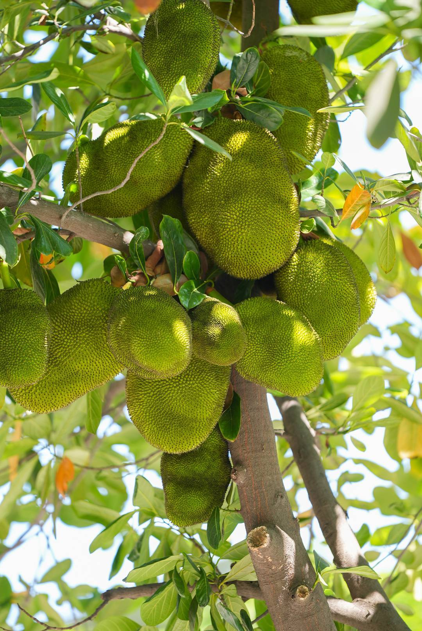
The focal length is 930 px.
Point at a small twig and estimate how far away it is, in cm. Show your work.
Position in the image: (124, 179)
Opposite edges: (62, 219), (166, 128)
Size in the image = √((166 − 62)² + (219 − 128)²) = 138 px
Physical size ≈ 26.5 cm
Distance from the camera = focal length × physical size ÷ size in the image = 930 × 26.5 ÷ 138 = 178.6 cm
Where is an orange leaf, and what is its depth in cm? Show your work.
Position in the image: (357, 204)
Opposite edges: (352, 228), (362, 186)
Size in the image = √((362 − 352)² + (228 − 186)²) = 43 px
Physical size ≈ 9.6 cm
Distance from the camera = focal length × physical size ÷ size in the image = 930 × 9.6 ÷ 43 = 207.6 cm
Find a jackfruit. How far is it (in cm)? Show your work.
Position in the image: (242, 201)
Opposite edges: (226, 118), (256, 278)
Size in the image = √((256 − 226)² + (278 − 118)²) = 163 px
Physical size ≈ 35.1 cm
Distance from the camera = focal length × physical size ÷ size in the image = 930 × 35.1 ÷ 163 = 200.3 cm
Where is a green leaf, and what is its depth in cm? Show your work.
Position in the image: (383, 105)
Opposite edges: (376, 148), (390, 59)
Size in the image = √((390 − 376)² + (148 − 59)²) = 90 px
Physical size ≈ 12.2 cm
Distance from the camera = focal length × physical size ÷ size in the image = 930 × 12.2 ÷ 90 = 126.1 cm
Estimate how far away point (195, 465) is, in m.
2.034
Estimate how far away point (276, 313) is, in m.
1.961
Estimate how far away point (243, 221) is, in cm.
198.2
